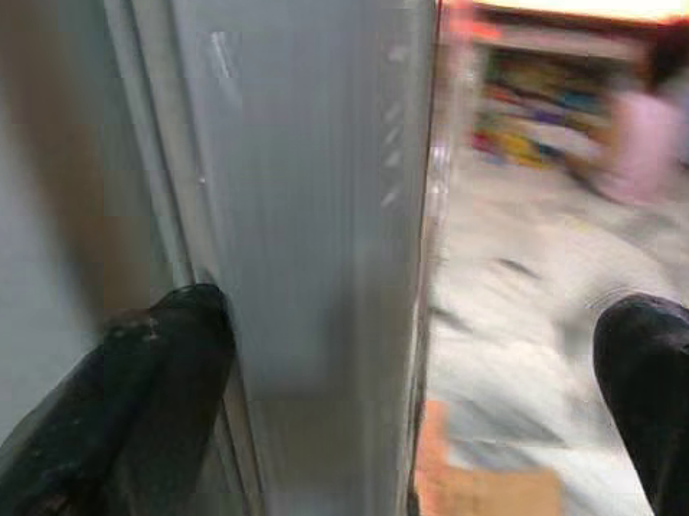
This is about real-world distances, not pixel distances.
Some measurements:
Give an estimate of the distance between point (179, 294) and point (329, 260). Answer: approximately 2.4 centimetres
What is the direct line distance between point (193, 162) and point (387, 124)? Answer: approximately 2.9 centimetres
What's the camera depth reading for point (387, 124)? Answer: approximately 8.7 centimetres
What's the z-distance of point (286, 280) from the camera? Answer: approximately 9.8 centimetres
Where along the depth axis is point (193, 162), counting from the camera? Answer: approximately 8.9 centimetres
how much deeper in the frame is point (130, 208) than point (362, 3) Answer: approximately 2.3 centimetres
Tell me how far into the scene point (179, 294) sits, measured from the camera. Answer: approximately 9.4 centimetres
Estimate the camera's range to point (329, 260). Answer: approximately 9.7 centimetres
